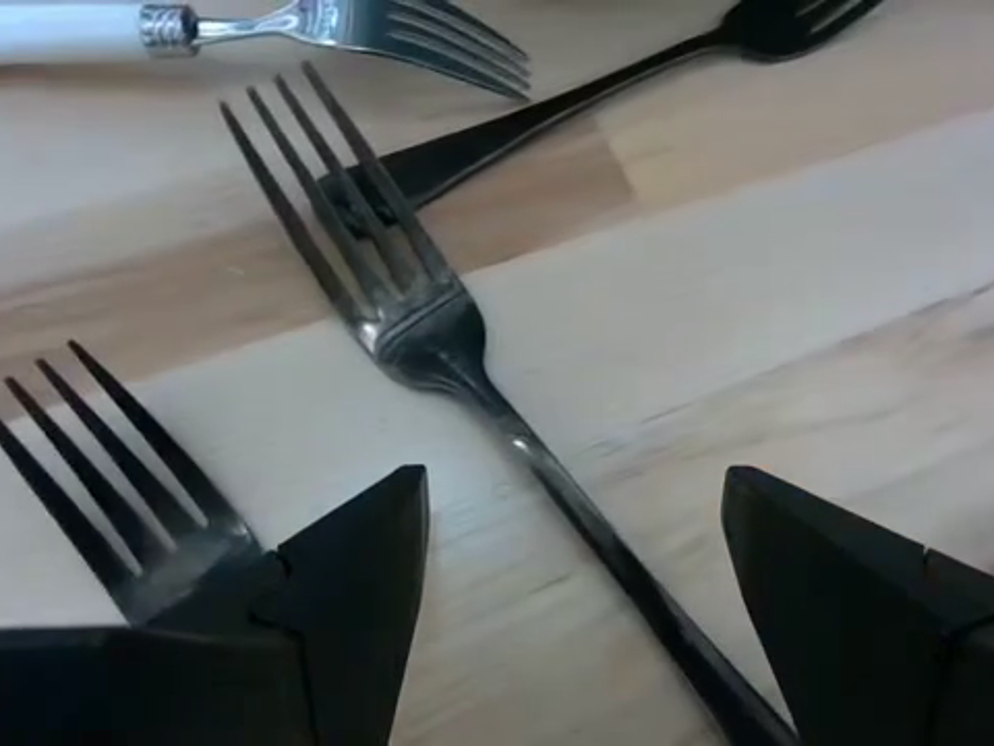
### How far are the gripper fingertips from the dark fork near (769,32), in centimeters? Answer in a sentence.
Distance from the claw tips to the dark fork near (769,32) is estimated at 14.4 cm.

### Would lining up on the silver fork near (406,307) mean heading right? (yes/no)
no

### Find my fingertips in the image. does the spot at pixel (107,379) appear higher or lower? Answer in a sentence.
In the image, the spot at pixel (107,379) appears higher than the fingertips.

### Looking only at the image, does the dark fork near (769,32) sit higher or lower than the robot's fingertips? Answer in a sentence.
In the image, the dark fork near (769,32) appears higher than the robot's fingertips.

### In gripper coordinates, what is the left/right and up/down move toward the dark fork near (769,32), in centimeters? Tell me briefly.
You'd move 5.7 cm right and 8.2 cm up.

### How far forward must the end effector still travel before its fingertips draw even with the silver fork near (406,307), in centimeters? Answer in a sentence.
Ignoring sideways offset, the silver fork near (406,307) is ahead of the fingertips along the tool axis by 3.7 cm.

